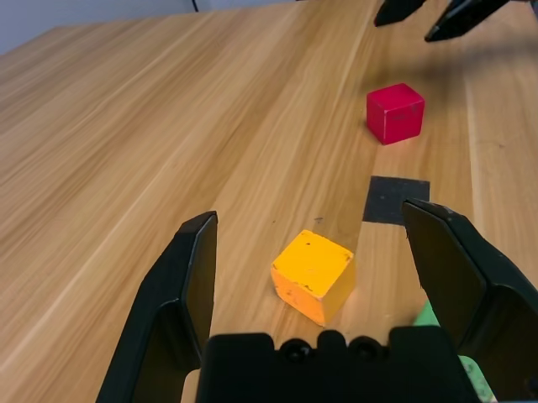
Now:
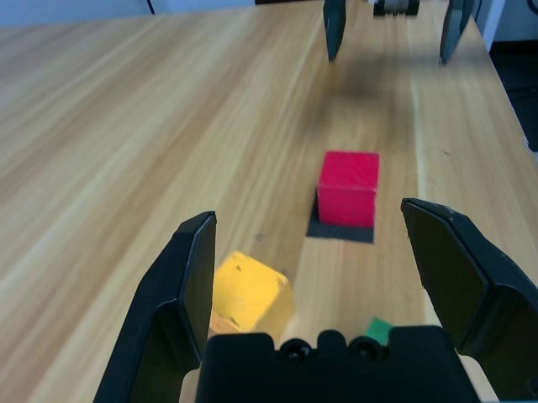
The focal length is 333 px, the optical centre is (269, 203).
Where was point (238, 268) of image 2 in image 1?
[308, 243]
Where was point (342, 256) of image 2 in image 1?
[398, 239]
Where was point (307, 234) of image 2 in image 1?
[364, 218]
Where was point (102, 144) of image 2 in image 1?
[167, 134]
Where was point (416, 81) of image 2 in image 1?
[469, 74]
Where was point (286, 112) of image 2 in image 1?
[338, 105]
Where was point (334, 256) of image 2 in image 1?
[391, 239]
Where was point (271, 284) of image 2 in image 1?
[340, 257]
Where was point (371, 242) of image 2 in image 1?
hidden
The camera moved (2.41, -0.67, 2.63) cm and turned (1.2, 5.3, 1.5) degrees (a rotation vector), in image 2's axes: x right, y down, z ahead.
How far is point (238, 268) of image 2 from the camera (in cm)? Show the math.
Same point in image 1: (308, 243)
Lens distortion: small
Corrected for the turn = (308, 243) rotated by (-1.2, -5.3, -1.5) degrees = (278, 249)
Shift in x = 278 - 238 = 40 px
Pixels from centre = 278 - 269 = 9 px
Depth = (focal length * move right - pixels from centre * move ahead) / shift = (333 * 2.41 - 9 * 2.63) / 40 = (802.53 - 23.67) / 40 = 778.86 / 40 = 19.5 cm
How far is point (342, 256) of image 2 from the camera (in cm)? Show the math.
Same point in image 1: (398, 239)
Lens distortion: small
Corrected for the turn = (398, 239) rotated by (-1.2, -5.3, -1.5) degrees = (365, 242)
Shift in x = 365 - 342 = 23 px
Pixels from centre = 365 - 269 = 96 px
Depth = (focal length * move right - pixels from centre * move ahead) / shift = (333 * 2.41 - 96 * 2.63) / 23 = (802.53 - 252.48) / 23 = 550.05 / 23 = 23.9 cm
